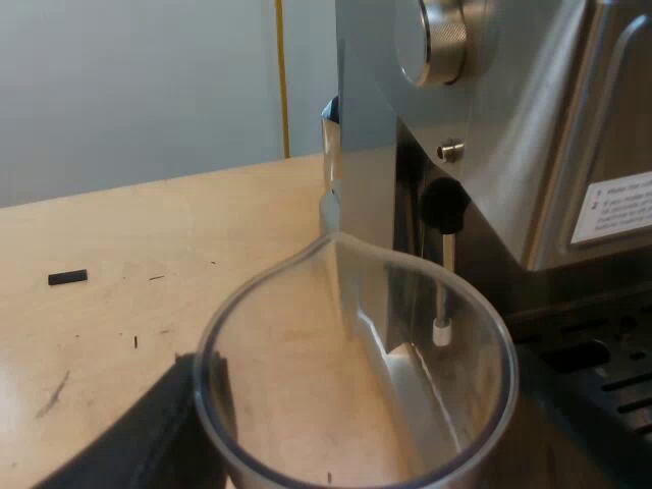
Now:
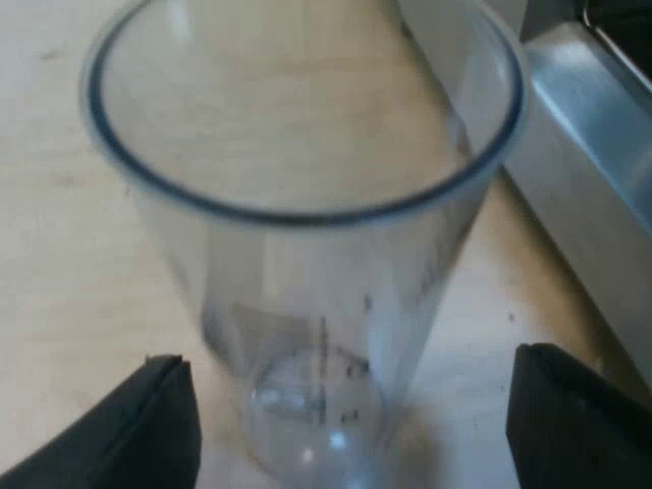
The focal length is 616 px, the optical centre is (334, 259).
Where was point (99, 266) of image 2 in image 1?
hidden
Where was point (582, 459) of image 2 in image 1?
on the gripper
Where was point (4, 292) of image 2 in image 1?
hidden
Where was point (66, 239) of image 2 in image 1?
hidden
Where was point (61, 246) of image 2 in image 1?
hidden
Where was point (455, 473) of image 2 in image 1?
out of view
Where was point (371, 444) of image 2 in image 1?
out of view
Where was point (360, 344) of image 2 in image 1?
out of view
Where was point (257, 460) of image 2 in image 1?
out of view
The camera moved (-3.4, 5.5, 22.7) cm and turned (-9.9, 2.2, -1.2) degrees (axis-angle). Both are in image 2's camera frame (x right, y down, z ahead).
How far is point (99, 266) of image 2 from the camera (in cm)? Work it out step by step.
Match in image 1: hidden, so can't triangulate
Estimated depth ~ 19.5 cm
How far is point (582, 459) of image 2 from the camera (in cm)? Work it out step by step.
Match in image 1: it moves with the camera, so can't triangulate
Estimated depth ~ 9.0 cm
